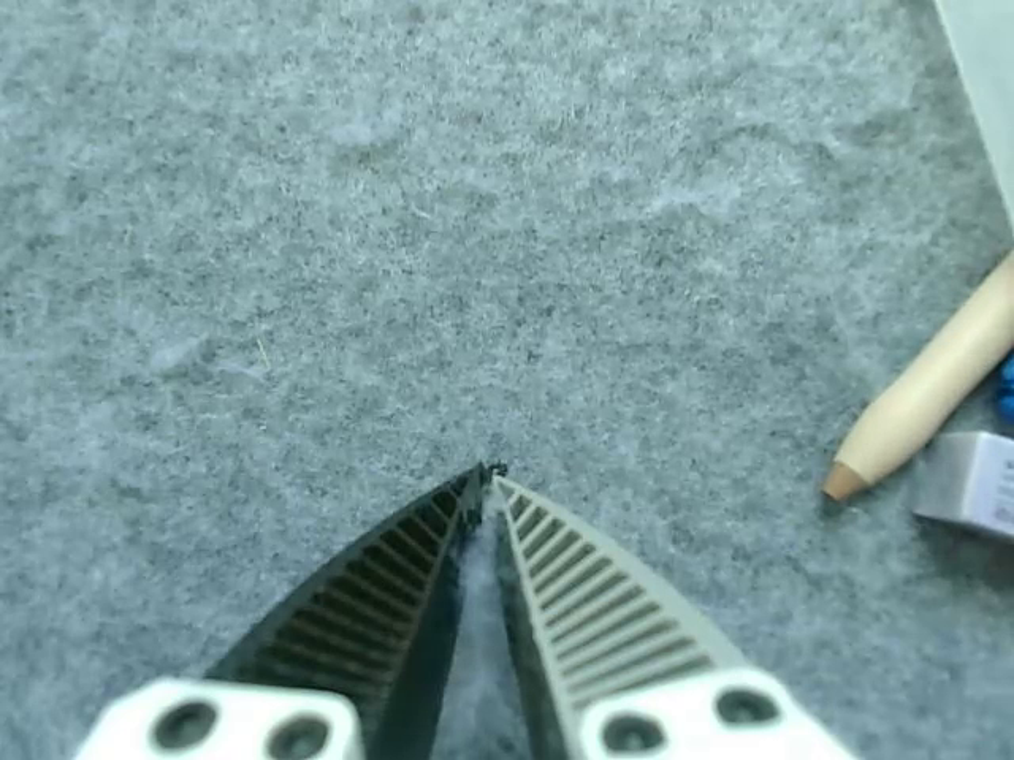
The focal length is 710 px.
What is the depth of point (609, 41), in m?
0.143
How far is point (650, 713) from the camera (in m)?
0.069
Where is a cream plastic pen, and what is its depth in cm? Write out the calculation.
Pixel: (899, 423)
Edge pixels: (911, 365), (956, 406)
Apparent size = √((956 - 911)² + (406 - 365)²) = 61 px
True size ≈ 1.0 cm
Depth = focal length · true size / apparent size = 710 · 1.0 / 61 = 11.6 cm
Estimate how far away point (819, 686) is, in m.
0.127
